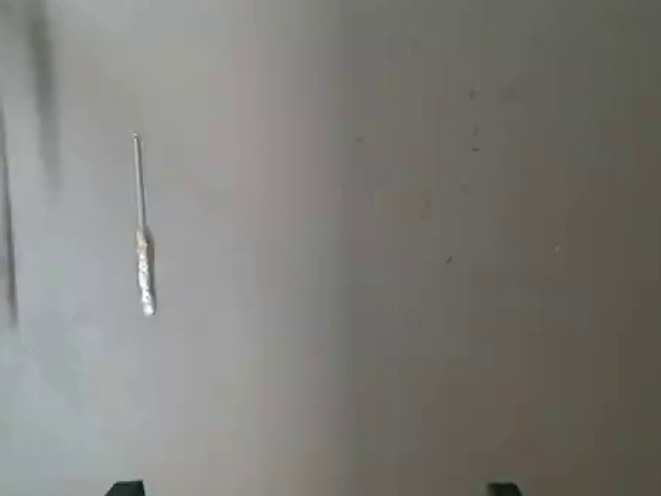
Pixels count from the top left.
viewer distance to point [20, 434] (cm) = 66
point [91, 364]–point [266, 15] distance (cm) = 43
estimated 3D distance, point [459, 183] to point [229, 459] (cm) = 40
